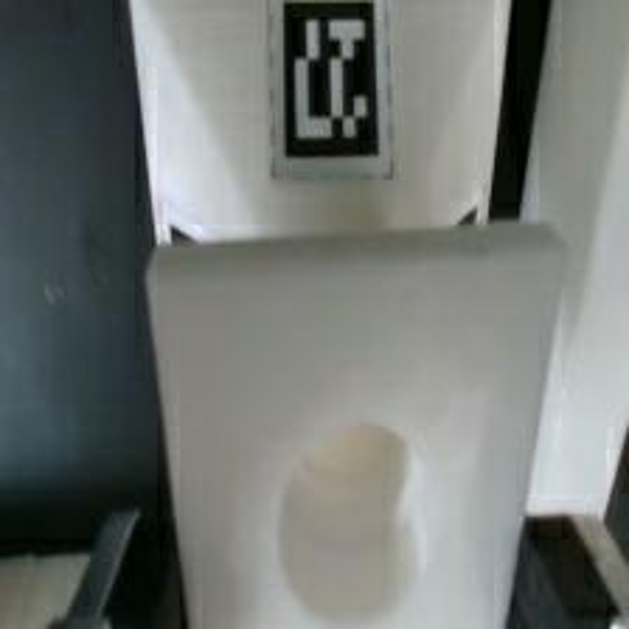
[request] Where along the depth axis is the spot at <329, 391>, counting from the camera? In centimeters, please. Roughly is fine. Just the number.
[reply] 6
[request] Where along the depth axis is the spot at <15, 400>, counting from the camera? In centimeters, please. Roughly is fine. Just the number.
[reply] 13
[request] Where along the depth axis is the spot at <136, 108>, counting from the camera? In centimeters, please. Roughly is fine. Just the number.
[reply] 11
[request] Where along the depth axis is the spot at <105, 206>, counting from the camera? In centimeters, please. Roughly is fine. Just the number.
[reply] 12
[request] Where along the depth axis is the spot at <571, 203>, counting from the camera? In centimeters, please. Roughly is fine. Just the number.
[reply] 10
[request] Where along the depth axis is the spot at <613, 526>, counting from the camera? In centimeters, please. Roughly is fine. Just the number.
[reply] 17
